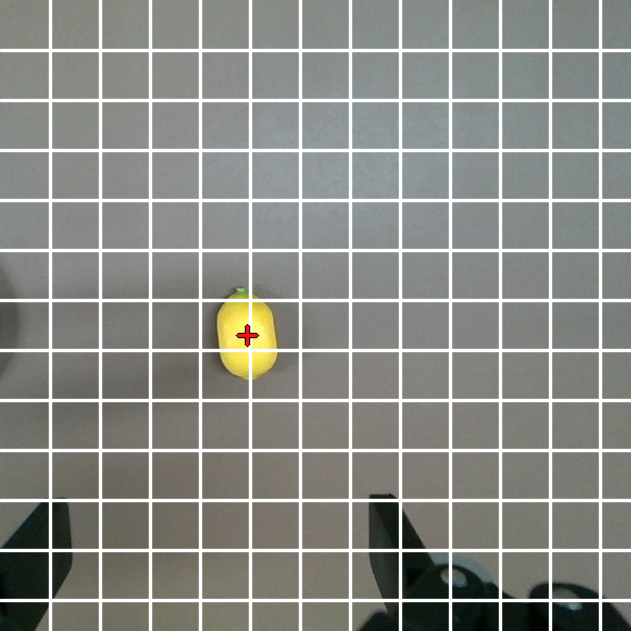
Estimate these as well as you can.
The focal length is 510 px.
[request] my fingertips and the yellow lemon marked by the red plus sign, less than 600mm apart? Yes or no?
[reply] yes
